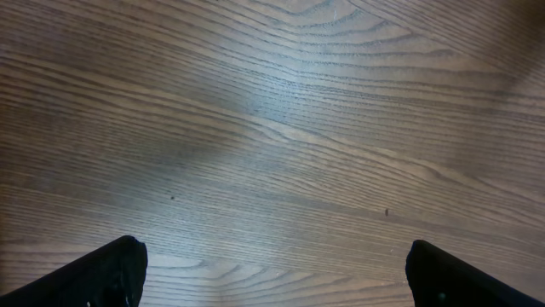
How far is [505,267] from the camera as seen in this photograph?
403 mm

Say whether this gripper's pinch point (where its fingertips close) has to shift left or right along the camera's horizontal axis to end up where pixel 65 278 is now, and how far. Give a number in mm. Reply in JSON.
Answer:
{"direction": "left", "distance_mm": 48}

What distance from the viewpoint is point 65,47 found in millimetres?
217

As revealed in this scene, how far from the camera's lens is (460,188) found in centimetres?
34.3

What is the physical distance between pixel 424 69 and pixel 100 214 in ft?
1.16

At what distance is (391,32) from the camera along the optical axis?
0.884 ft

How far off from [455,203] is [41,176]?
449mm

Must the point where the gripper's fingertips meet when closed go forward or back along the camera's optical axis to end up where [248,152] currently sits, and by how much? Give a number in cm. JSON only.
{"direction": "forward", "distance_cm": 17.7}

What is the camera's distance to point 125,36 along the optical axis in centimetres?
22.3

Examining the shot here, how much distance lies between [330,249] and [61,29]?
33.3cm

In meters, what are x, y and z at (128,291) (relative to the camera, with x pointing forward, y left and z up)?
(0.089, 0.047, -0.044)

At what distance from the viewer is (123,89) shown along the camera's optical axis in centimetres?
23.4

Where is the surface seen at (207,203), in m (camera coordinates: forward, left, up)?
(0.278, 0.067, -0.049)

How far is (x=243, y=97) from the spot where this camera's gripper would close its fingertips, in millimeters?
185

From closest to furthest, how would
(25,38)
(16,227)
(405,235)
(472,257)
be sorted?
1. (25,38)
2. (16,227)
3. (405,235)
4. (472,257)

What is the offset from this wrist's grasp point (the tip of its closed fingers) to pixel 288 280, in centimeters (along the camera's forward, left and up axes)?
(23.0, -1.8, -11.5)

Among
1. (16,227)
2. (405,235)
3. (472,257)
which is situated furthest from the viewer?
(472,257)

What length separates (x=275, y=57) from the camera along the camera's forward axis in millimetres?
253

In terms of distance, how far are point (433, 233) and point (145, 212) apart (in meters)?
0.35

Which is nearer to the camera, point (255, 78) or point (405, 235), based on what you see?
point (255, 78)

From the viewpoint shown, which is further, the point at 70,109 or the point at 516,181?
the point at 516,181

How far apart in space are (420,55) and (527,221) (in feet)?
0.99

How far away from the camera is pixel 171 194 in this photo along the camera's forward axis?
0.27 m

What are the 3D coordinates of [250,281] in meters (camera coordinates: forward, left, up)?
(0.315, 0.026, -0.146)

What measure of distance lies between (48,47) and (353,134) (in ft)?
0.92

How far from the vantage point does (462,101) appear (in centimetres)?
30.9
